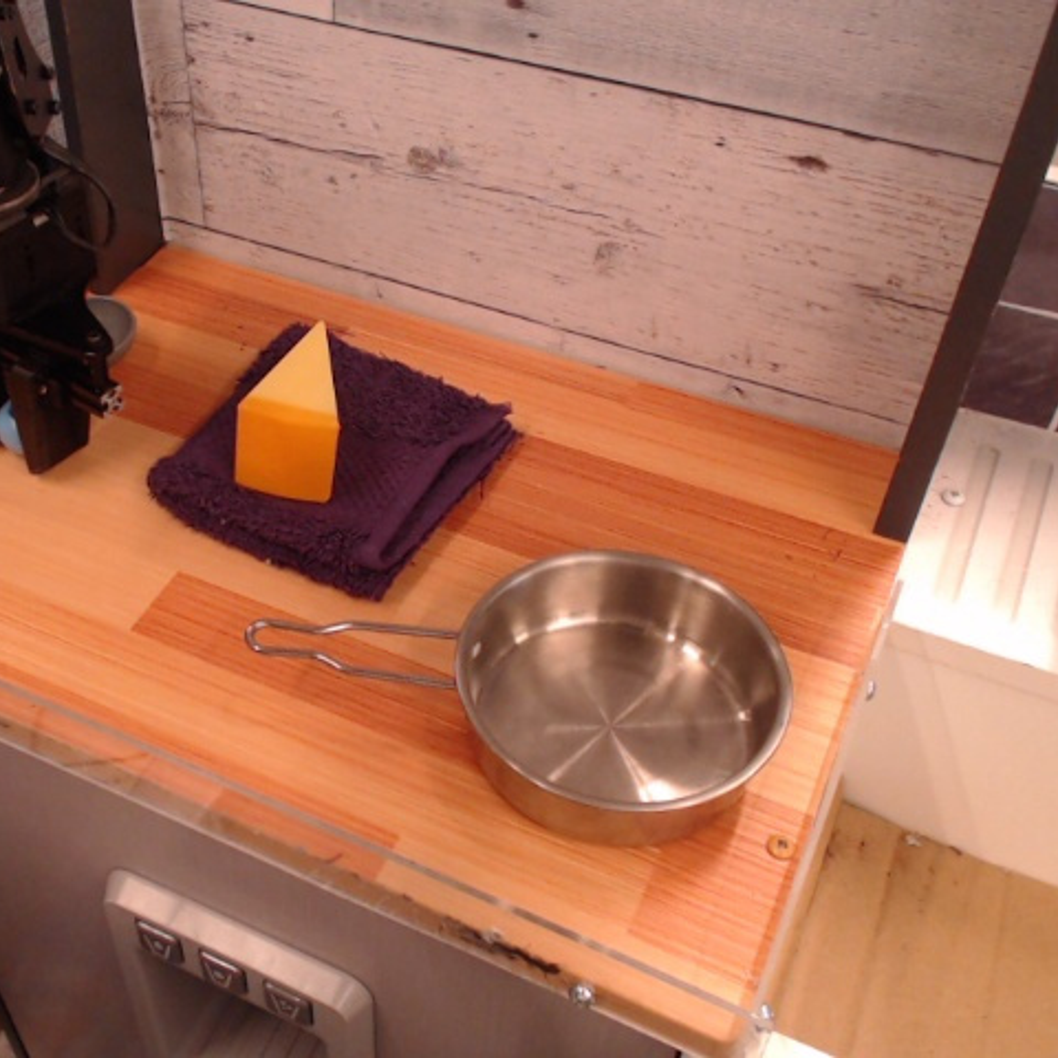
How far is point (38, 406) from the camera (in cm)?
47.4
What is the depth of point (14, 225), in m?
0.448
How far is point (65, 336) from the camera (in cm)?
45.8
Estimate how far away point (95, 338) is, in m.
0.457
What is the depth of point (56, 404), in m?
0.479
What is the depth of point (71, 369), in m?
0.474
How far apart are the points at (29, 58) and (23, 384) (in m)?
0.109
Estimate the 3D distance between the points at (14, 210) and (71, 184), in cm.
3.1
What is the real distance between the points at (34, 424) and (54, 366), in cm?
2.4
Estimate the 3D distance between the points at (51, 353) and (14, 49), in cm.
10.4
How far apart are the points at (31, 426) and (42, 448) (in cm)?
1.0
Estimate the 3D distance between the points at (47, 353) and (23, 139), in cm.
7.3
